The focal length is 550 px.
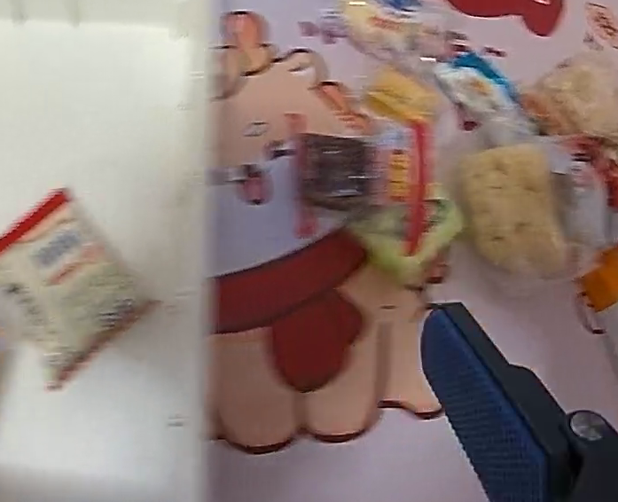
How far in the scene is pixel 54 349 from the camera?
22.7cm

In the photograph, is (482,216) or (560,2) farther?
(560,2)

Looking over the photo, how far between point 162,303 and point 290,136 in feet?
0.407

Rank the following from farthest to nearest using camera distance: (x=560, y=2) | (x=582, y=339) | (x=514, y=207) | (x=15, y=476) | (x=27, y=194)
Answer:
1. (x=560, y=2)
2. (x=582, y=339)
3. (x=514, y=207)
4. (x=27, y=194)
5. (x=15, y=476)

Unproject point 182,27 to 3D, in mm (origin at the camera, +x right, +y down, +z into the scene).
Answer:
(-75, -135, 304)

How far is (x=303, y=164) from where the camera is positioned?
0.288m

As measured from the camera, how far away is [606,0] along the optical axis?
470 millimetres

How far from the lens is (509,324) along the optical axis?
31.8cm

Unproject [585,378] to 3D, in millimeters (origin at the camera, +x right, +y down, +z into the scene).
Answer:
(185, 89, 323)

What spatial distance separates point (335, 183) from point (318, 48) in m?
0.110

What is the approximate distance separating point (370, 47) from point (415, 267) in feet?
0.499

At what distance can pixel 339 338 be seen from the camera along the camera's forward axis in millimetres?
287

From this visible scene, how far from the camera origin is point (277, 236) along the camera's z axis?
29.5 centimetres

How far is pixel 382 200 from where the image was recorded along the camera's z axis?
0.292 m

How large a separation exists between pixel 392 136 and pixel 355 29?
0.080 metres

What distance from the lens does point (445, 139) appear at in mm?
346

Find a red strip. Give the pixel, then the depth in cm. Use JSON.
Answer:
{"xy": [17, 231], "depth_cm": 24.4}

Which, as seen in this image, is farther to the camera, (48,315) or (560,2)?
(560,2)
